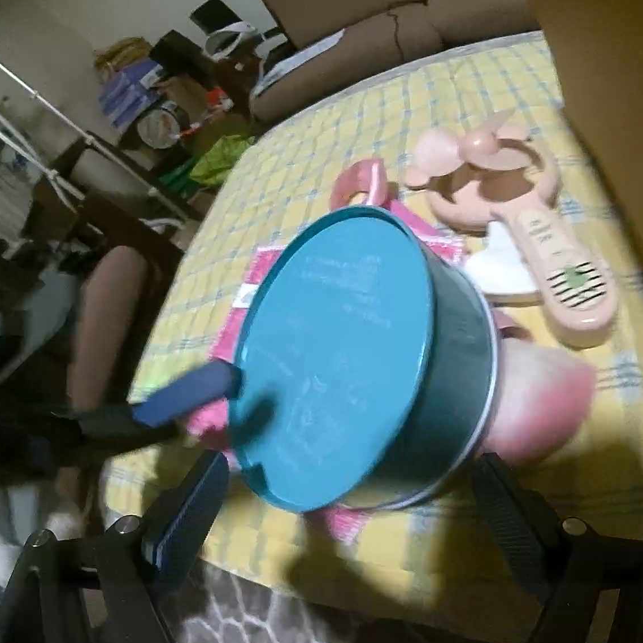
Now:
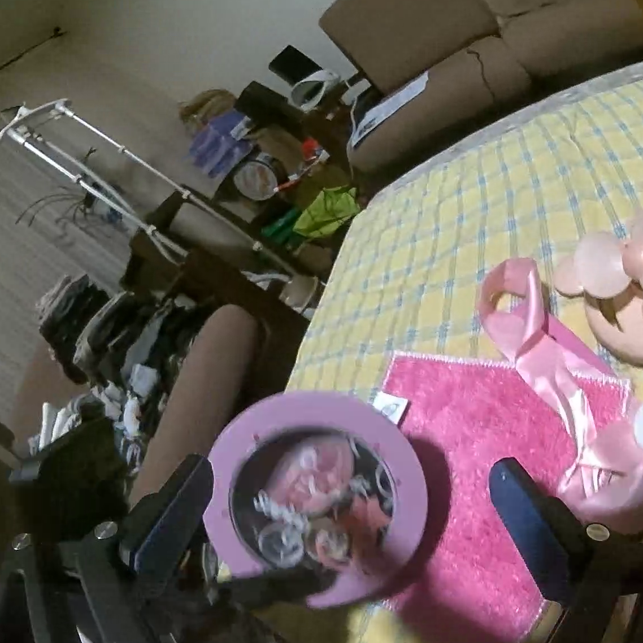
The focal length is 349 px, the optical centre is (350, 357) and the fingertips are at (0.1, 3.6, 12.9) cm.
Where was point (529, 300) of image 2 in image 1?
[371, 187]
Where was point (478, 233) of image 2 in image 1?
[346, 153]
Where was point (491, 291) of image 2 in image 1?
[346, 191]
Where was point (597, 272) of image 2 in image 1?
[431, 155]
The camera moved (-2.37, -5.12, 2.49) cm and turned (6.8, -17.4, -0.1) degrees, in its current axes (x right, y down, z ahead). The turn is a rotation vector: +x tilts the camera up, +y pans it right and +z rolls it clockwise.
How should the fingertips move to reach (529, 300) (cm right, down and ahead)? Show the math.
Match in image 1: (371, 187)
Lens distortion: too large to triangulate
Depth by eye ~ 17.3 cm
Right of the camera ~ 9.9 cm
Down from the camera ~ -3.1 cm
Offset = (right, down, depth) - fingertips = (9.9, -3.1, 17.3) - (0.1, 3.6, 12.9) = (9.8, -6.7, 4.4) cm
Between the fingers? no
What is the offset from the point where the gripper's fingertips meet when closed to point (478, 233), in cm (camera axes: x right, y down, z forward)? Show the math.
Match in image 1: (346, 153)
Lens distortion: too large to triangulate
Depth by eye ~ 27.2 cm
Right of the camera ~ 11.0 cm
Down from the camera ~ -10.7 cm
Offset = (right, down, depth) - fingertips = (11.0, -10.7, 27.2) - (0.1, 3.6, 12.9) = (10.9, -14.3, 14.3) cm
Between the fingers? no
